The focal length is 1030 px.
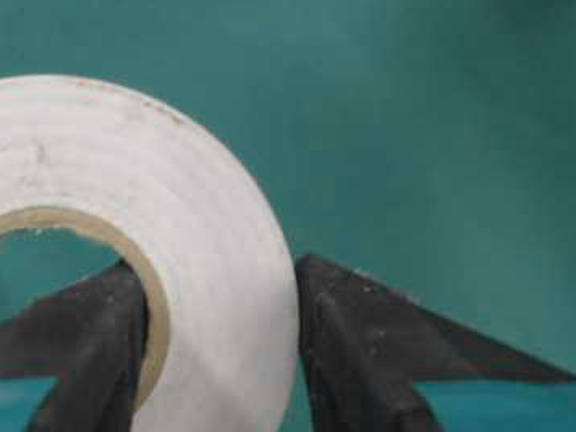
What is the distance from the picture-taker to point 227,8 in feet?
0.81

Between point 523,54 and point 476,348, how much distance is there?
0.482 feet

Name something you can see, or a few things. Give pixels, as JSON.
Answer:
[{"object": "white tape roll", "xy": [214, 287]}]

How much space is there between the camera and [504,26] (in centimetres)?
25.0

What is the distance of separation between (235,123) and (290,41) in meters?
0.02

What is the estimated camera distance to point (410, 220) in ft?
0.80

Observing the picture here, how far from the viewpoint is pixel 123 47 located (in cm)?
24.3

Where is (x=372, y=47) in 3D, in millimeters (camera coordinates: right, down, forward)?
(20, -40, 248)

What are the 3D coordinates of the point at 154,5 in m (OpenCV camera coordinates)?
(-0.032, -0.050, 0.244)

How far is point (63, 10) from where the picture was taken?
24.2cm

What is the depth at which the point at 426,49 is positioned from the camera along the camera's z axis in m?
0.25

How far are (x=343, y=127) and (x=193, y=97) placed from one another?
0.118 ft

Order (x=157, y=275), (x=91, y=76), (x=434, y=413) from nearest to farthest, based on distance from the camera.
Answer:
(x=434, y=413) < (x=157, y=275) < (x=91, y=76)

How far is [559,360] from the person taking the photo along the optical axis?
24.5 centimetres

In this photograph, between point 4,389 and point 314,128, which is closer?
point 4,389

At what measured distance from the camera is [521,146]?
0.816 ft

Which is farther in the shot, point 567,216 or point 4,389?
point 567,216

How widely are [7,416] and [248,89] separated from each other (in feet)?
0.55
